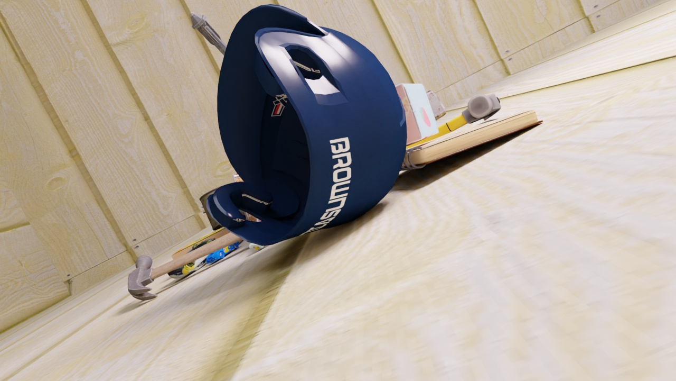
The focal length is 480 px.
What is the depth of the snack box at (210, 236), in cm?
96.7
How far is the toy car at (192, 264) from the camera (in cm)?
86.4
